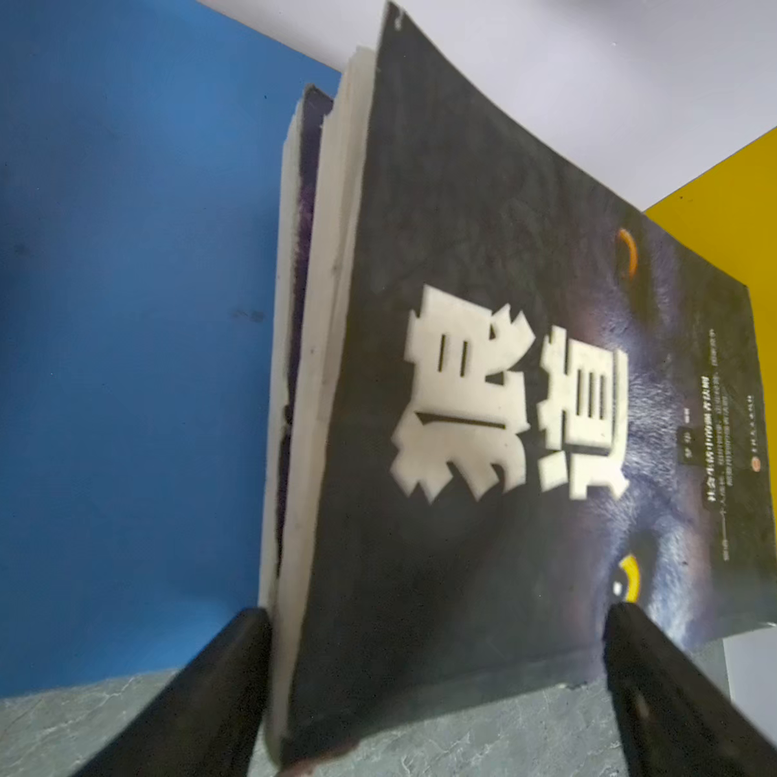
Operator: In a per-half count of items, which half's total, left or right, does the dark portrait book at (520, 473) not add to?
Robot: left
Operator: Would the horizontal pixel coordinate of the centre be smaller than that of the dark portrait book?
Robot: yes
